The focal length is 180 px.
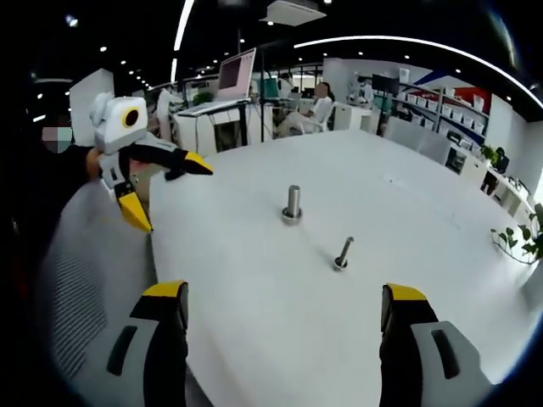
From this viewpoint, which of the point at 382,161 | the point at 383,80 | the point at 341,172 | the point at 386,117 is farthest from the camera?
the point at 386,117

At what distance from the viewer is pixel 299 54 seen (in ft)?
12.249

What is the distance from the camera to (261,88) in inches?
65.49

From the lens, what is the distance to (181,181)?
441 millimetres

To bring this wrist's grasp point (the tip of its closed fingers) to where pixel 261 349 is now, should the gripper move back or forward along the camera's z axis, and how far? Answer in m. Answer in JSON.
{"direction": "forward", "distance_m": 0.021}

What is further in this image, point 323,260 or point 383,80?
point 383,80

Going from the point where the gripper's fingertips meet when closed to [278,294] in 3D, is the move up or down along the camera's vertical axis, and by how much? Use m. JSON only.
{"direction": "down", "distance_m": 0.046}

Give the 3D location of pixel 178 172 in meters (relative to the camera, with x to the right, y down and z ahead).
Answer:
(-0.286, -0.100, 0.455)

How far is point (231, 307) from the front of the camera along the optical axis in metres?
0.188

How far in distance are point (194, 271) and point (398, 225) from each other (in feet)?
1.216

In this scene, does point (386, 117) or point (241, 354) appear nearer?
point (241, 354)

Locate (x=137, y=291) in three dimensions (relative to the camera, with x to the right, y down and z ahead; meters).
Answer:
(-0.206, 0.124, 0.183)

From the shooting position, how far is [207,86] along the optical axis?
11.716 ft

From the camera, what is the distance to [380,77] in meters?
2.184

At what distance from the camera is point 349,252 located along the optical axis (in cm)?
25.5

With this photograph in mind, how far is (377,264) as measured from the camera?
0.233 metres

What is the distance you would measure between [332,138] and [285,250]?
0.680 m

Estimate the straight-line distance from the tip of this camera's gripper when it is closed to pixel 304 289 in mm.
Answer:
98

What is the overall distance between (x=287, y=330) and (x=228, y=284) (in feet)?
0.313

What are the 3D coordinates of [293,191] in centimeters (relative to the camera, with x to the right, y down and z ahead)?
(2.4, -2.5, 27.3)

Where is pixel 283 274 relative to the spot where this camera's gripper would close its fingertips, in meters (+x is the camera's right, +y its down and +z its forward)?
(0.004, 0.027, 0.103)

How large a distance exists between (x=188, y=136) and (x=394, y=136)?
1.997 meters

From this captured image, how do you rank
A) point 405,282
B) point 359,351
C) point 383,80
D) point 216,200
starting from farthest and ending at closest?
point 383,80 > point 216,200 > point 405,282 > point 359,351

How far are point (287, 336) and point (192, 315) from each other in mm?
115

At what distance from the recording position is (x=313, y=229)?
297 millimetres

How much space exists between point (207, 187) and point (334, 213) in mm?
294

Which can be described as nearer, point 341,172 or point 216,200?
point 216,200
